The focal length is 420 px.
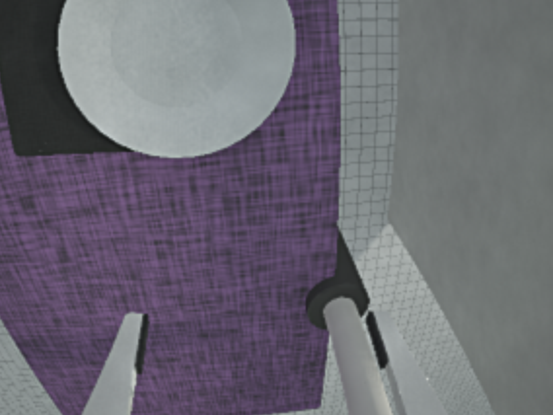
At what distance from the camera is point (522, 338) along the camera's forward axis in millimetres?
627

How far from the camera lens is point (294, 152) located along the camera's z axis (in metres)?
0.459

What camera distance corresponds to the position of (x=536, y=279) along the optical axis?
0.593 m

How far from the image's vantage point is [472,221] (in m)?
0.795

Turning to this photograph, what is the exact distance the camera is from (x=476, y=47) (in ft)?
2.242

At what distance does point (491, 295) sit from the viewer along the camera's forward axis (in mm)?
732

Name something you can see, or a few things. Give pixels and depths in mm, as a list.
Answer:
- plate (176, 43): 374 mm

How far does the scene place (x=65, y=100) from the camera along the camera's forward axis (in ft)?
1.266

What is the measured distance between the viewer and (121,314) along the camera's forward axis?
0.549m
